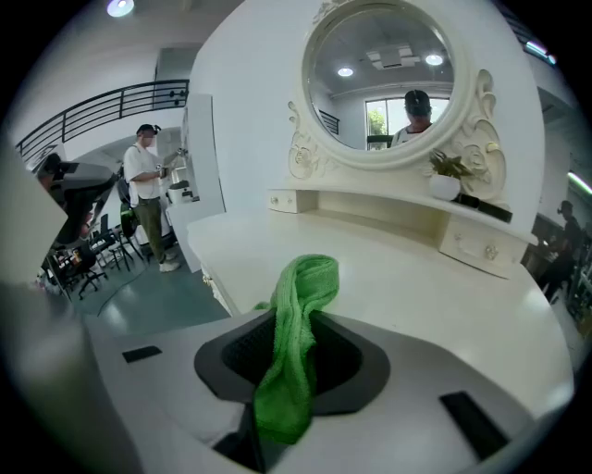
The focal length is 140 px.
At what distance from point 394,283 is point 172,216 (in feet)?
5.527

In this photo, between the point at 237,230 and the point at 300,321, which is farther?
the point at 237,230

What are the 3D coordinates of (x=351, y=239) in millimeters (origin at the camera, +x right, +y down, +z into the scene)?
(110, -1, 264)

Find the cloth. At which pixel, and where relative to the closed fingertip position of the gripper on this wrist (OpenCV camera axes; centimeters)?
[300,305], offset (1.0, -0.1, -0.3)

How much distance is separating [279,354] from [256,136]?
2.846 feet

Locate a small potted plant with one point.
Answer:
[446, 176]

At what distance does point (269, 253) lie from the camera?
23.6 cm

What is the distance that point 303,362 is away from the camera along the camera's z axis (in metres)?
0.079

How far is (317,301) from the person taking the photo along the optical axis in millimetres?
112

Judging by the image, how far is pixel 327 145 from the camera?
1.234 feet

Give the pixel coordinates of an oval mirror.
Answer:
[388,73]

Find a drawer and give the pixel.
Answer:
[481,247]

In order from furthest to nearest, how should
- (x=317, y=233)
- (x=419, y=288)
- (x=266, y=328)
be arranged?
(x=317, y=233) → (x=419, y=288) → (x=266, y=328)

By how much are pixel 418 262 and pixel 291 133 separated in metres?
0.585

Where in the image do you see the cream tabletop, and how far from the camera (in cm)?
(416,278), 15.3 cm

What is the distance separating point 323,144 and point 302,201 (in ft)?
0.633

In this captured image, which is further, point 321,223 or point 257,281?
point 321,223

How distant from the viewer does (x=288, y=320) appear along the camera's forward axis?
94 mm

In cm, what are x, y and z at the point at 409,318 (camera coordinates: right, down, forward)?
(11.4, 7.9, 10.8)

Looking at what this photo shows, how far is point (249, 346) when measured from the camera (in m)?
0.067

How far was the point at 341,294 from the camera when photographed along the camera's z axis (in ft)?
0.480

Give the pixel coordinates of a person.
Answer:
[146, 199]

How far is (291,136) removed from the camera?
48.3cm
